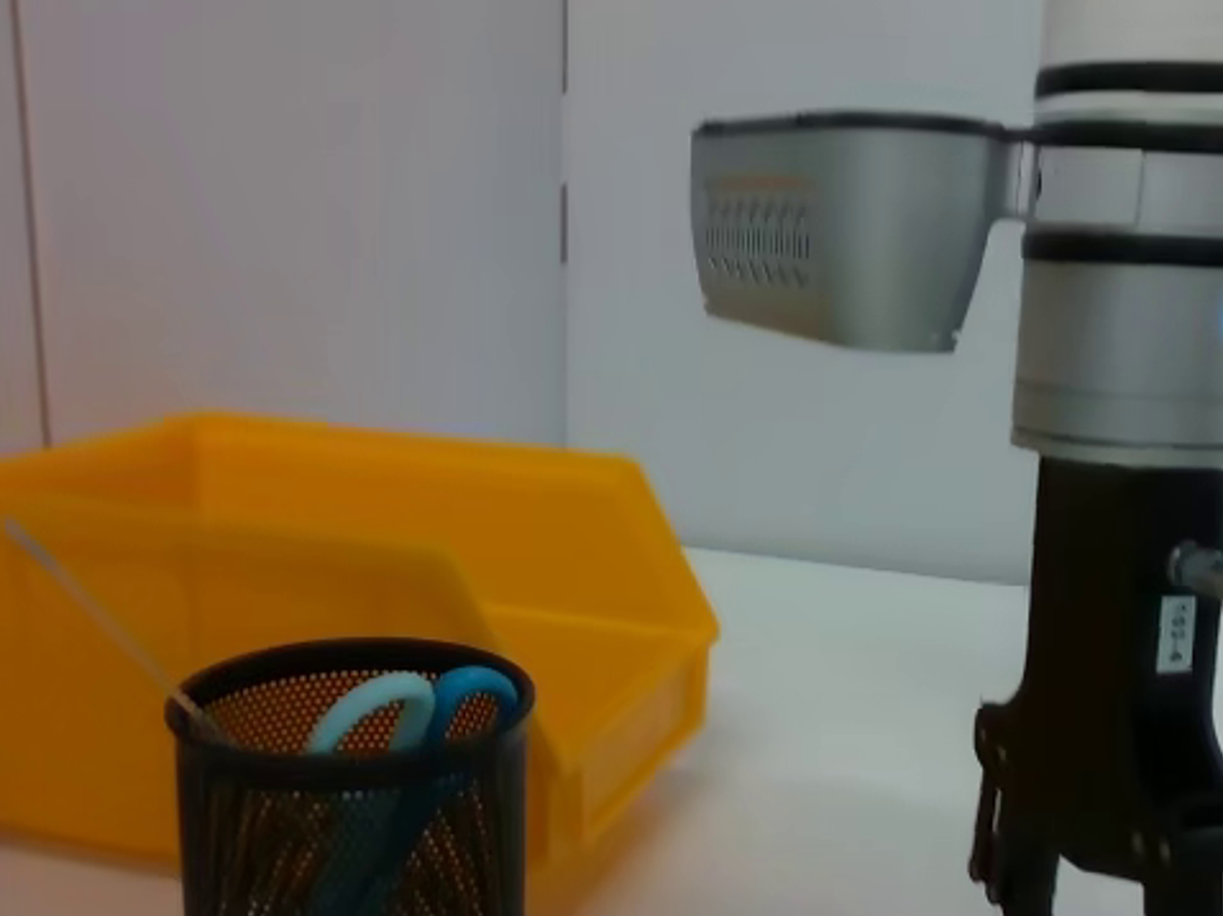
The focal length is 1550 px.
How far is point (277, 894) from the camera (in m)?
0.34
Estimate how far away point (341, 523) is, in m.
0.58
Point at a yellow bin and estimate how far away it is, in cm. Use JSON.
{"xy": [223, 533], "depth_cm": 45.0}
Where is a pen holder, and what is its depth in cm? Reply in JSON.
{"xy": [349, 876], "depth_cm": 34.3}
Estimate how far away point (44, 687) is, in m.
0.49
